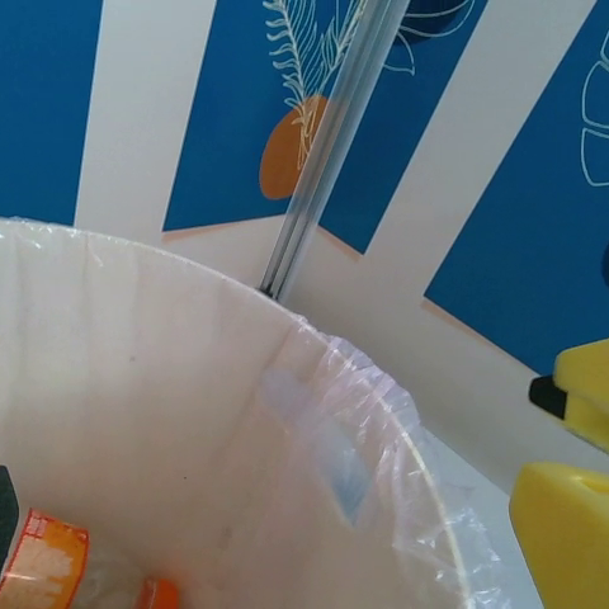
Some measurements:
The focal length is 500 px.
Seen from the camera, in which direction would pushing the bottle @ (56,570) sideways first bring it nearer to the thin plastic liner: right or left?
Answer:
right
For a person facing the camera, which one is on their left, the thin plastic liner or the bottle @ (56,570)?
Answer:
the thin plastic liner
